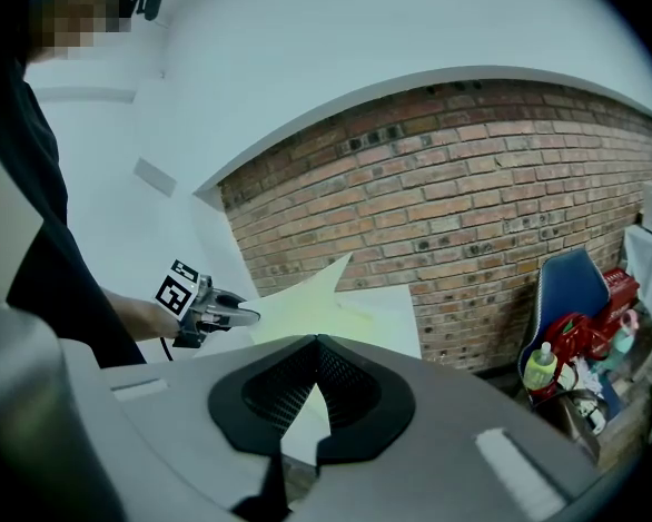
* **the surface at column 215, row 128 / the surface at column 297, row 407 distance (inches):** 33.4
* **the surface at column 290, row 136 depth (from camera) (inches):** 22.2
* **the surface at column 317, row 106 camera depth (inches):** 14.7
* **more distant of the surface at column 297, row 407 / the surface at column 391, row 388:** surface at column 297, row 407
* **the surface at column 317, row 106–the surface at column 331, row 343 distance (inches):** 22.2
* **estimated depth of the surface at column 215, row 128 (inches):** 18.9
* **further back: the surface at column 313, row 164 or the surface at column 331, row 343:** surface at column 313, row 164
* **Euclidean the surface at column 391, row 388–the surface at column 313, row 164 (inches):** 26.8
